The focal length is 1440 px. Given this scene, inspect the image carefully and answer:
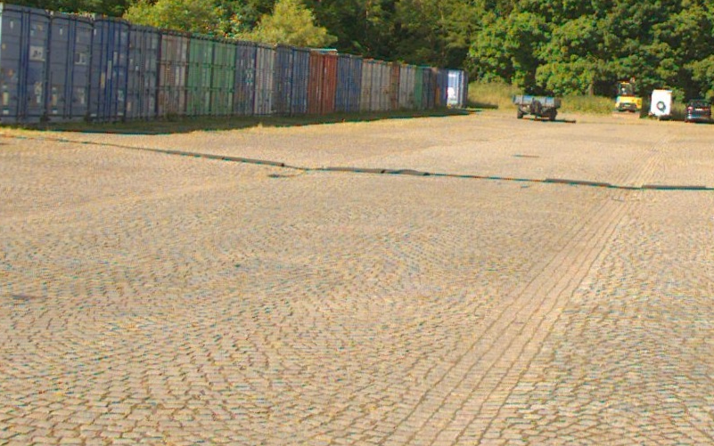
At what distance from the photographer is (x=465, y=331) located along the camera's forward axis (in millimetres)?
9313

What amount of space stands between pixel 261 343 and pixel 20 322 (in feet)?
4.55

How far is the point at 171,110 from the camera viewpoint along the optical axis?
4268 centimetres

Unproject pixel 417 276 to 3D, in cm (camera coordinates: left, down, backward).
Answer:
(-50, 42, -1184)

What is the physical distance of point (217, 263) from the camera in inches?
460

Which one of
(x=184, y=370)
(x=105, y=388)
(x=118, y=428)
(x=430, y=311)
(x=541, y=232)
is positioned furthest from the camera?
(x=541, y=232)

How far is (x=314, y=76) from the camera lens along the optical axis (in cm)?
5928

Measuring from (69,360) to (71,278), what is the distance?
2.94m

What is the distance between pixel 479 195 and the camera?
2165 centimetres

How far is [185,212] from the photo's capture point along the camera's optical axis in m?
16.5

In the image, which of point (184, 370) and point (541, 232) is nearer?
point (184, 370)

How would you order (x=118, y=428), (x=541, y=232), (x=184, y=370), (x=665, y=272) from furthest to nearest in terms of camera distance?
(x=541, y=232) > (x=665, y=272) > (x=184, y=370) > (x=118, y=428)

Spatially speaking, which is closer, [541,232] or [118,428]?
[118,428]

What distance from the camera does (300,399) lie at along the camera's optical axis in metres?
7.07

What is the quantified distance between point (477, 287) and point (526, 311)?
1.00m

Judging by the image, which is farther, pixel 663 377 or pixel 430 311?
pixel 430 311

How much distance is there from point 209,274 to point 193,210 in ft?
19.5

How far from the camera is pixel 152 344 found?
27.2 ft

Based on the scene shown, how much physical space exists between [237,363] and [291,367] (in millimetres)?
297

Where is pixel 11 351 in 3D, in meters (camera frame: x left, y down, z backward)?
(1.77, 0.62, -7.75)

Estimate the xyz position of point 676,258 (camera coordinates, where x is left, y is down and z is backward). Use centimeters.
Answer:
(-314, 35, -1404)

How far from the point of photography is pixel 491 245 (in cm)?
1462

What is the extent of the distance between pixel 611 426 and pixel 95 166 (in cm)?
1764
